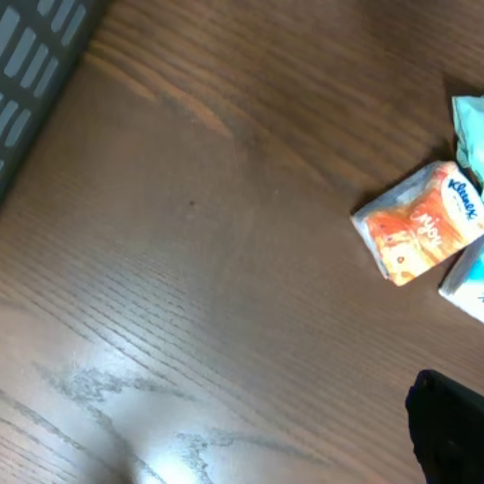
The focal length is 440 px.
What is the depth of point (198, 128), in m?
0.313
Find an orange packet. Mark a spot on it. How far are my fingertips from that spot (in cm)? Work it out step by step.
Where the fingertips would meet: at (188, 397), depth ≈ 9.5 cm
Orange packet: at (424, 221), depth ≈ 27.1 cm
Ahead = object depth - fingertip depth = 27.1 - 9.5 = 17.6 cm
Right of the fingertips ≈ 14.6 cm
Down from the fingertips ≈ -4.8 cm
Total distance = √(ahead² + right² + down²) = √(17.6² + 14.6² + (-4.8)²) = 23.4 cm
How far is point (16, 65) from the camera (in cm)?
22.9
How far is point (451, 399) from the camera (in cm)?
8.0
